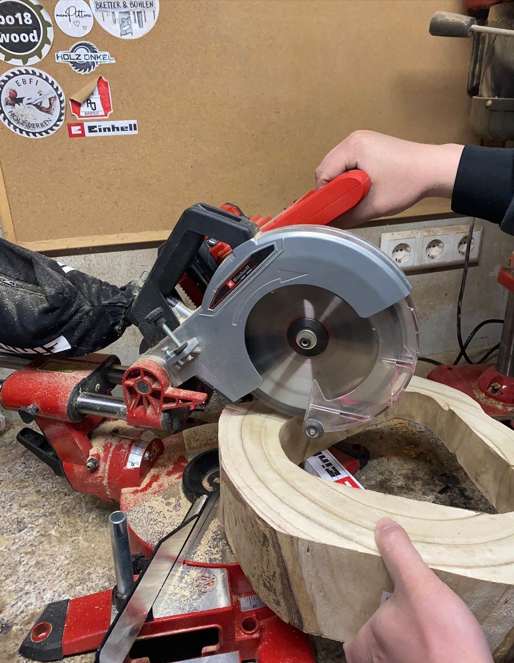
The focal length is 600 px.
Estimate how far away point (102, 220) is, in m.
1.023
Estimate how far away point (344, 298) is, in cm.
67.4
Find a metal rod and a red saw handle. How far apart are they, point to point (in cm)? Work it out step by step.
Metal rod: at (121, 553), depth ~ 63.6 cm
Red saw handle: at (311, 206), depth ~ 69.5 cm
Difference across the image ~ 43.0 cm
Depth difference = 69.5 - 63.6 = 5.9 cm
Total distance = sqrt(difference across the image**2 + depth difference**2) = sqrt(43.0**2 + 5.9**2) = 43.4 cm
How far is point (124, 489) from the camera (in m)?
0.815
